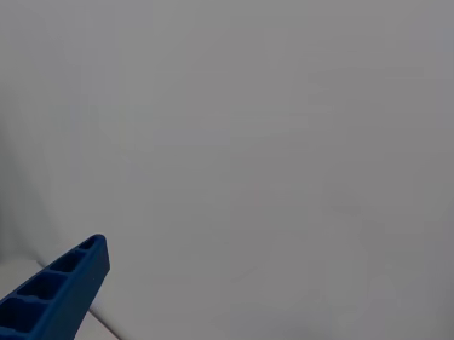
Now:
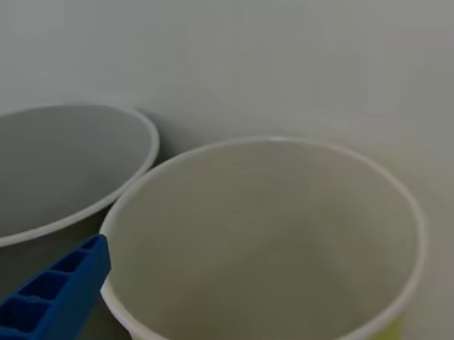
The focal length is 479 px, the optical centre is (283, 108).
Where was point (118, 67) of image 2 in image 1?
out of view
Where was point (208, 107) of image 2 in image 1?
out of view
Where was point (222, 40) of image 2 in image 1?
out of view
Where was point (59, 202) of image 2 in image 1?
out of view
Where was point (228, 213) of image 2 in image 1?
out of view
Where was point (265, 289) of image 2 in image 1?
out of view
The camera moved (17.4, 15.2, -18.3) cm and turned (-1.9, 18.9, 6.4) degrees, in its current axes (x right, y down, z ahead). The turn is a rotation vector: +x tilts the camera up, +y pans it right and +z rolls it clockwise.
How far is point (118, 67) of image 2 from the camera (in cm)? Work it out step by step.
In image 1: out of view, so can't triangulate
Estimated depth ≈ 45.0 cm
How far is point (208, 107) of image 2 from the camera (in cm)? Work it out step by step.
In image 1: out of view, so can't triangulate
Estimated depth ≈ 43.2 cm
